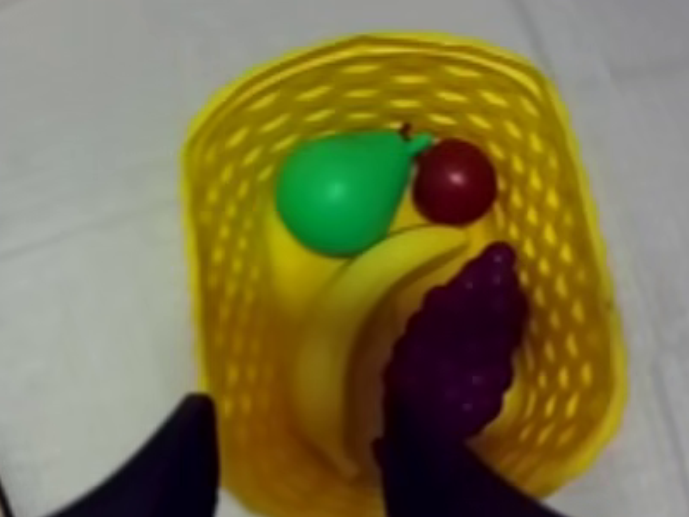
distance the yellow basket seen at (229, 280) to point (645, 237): 247mm
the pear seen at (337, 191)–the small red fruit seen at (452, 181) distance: 63mm
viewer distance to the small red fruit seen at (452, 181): 348mm
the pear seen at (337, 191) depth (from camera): 332mm
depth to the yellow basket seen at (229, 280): 309mm
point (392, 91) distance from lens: 341mm
